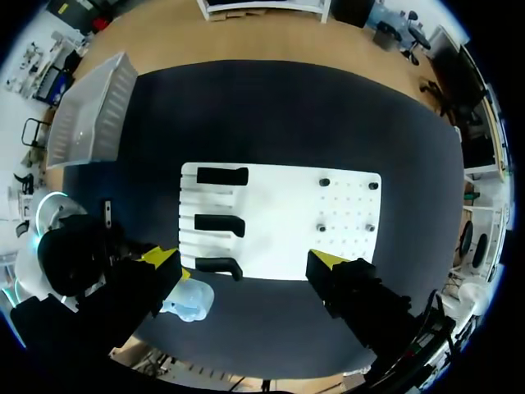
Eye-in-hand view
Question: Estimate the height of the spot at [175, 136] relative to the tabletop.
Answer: 0.0 cm

